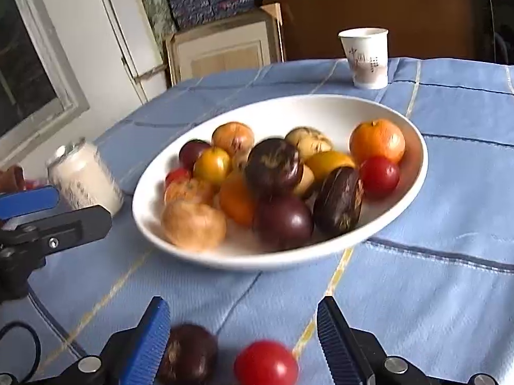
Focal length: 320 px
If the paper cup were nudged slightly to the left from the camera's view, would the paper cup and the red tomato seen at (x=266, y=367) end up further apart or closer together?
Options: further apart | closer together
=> closer together
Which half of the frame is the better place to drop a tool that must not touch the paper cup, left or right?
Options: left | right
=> left
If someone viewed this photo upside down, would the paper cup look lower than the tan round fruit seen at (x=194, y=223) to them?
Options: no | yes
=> yes
